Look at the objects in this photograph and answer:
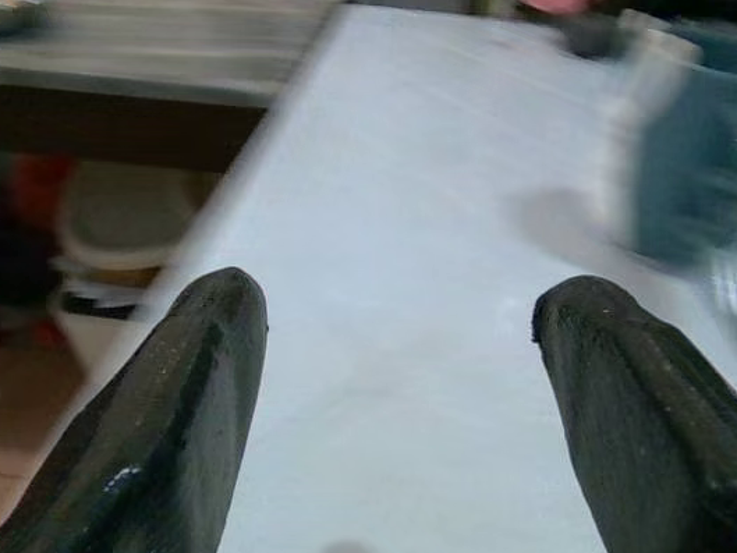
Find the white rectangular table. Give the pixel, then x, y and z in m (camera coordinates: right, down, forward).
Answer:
(443, 216), at (0.044, -0.036, 0.339)

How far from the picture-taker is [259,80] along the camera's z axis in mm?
508

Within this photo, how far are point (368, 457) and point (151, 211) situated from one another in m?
0.741

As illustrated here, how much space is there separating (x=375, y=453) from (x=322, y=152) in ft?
0.846

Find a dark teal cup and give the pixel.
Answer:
(700,149)

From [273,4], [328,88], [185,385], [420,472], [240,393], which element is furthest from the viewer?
[273,4]

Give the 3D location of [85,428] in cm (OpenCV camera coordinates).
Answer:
(-3.1, 1.6, 6.0)

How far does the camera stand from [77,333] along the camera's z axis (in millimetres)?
966

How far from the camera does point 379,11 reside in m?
0.791

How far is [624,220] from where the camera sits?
0.312 m

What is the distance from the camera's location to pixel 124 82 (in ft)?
1.559

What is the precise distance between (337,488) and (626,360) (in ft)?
0.430

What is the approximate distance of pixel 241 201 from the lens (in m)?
0.335

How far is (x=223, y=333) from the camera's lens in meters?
0.077

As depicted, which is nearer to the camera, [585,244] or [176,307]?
[176,307]

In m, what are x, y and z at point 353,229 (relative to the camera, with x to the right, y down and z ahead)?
(-0.009, -0.027, 0.318)

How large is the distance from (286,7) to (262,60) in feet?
0.857

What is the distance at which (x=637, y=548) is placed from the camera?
71 mm

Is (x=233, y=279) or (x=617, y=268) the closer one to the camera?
(x=233, y=279)
